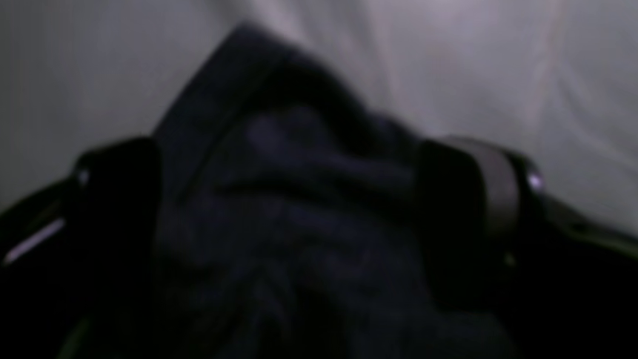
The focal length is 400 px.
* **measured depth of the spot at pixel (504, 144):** 0.205 meters.
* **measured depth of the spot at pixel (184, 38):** 0.192 meters.
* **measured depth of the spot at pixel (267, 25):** 0.200 meters.
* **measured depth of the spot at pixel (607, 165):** 0.212 meters.
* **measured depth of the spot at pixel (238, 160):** 0.155 meters.
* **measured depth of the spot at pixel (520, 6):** 0.224 meters.
